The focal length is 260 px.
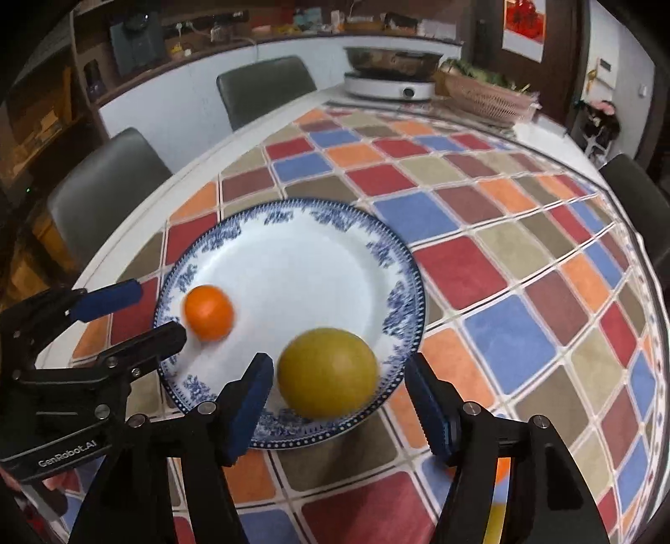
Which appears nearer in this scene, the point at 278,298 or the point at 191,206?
the point at 278,298

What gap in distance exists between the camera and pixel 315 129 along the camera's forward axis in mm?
399

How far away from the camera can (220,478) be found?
0.046 meters

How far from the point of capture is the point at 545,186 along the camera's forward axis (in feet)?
0.945

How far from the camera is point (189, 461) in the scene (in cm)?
4.7

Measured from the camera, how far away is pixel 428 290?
192 millimetres

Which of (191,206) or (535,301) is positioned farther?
(191,206)

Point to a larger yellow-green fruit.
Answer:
[328,373]

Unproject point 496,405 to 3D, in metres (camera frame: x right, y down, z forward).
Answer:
(0.106, 0.079, 0.136)

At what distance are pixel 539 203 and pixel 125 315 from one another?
514 mm

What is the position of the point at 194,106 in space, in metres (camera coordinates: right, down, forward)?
(-0.551, -0.693, 0.687)

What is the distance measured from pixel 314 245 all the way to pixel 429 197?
0.468ft

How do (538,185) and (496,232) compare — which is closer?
(496,232)

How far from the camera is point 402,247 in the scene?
0.199 metres

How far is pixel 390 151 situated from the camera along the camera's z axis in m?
0.329

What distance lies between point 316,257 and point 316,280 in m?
0.024

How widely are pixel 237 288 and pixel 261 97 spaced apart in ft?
2.399

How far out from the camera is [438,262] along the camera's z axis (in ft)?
0.680
